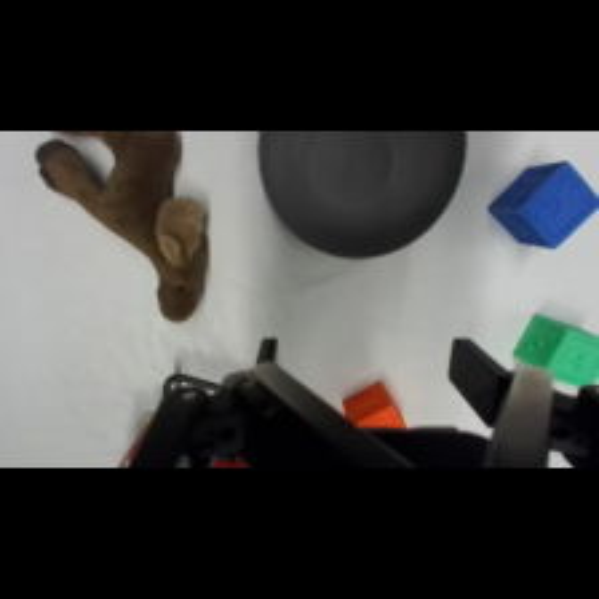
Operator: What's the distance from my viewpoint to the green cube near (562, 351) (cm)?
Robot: ~33.3 centimetres
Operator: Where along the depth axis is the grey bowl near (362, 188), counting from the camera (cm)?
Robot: ~33.2 centimetres
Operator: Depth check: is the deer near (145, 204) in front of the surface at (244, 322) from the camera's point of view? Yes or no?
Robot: yes
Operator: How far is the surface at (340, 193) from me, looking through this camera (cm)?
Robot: ~33.3 centimetres
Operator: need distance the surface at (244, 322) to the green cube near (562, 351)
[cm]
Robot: ~33.8 centimetres
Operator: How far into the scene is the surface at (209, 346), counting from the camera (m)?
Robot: ~0.380 metres
